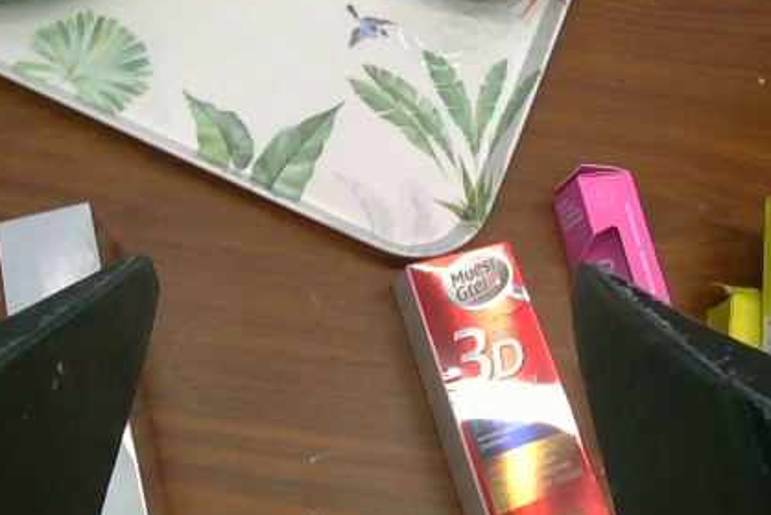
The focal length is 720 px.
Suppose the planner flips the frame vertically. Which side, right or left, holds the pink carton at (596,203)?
right

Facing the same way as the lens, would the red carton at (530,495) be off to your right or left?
right

